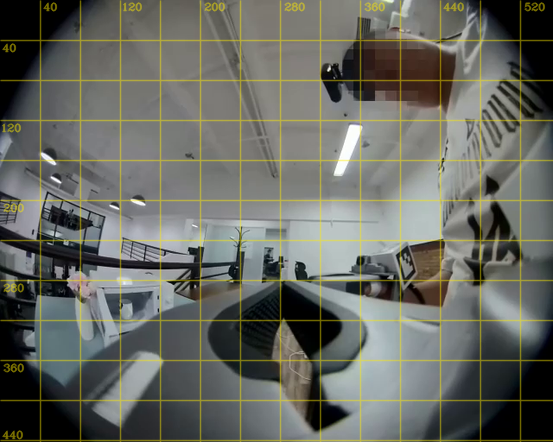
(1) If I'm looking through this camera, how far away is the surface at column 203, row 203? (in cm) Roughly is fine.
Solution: 380 cm.
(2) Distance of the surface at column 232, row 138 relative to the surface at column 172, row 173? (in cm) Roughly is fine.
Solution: 288 cm.
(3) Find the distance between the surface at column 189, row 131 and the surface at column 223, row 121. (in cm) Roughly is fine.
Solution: 94 cm.
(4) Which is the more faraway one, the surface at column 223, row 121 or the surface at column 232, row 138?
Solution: The surface at column 232, row 138.
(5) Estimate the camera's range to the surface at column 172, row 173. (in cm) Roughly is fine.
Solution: 369 cm.
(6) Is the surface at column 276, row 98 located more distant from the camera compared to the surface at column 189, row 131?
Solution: No.
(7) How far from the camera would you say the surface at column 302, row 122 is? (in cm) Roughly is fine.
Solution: 211 cm.
